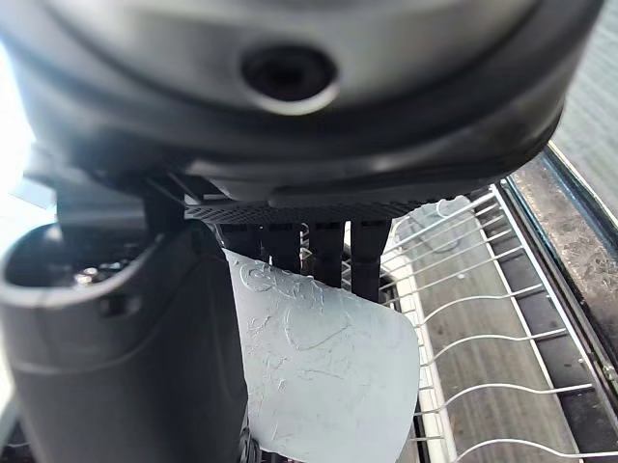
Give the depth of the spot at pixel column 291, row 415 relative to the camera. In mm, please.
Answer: 101
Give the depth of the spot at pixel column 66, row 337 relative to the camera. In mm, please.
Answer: 47
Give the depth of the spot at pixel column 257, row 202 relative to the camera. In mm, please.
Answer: 76
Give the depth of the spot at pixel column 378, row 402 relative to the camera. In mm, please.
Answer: 113
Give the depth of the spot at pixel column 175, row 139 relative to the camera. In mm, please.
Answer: 49
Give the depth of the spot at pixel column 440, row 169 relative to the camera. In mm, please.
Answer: 62
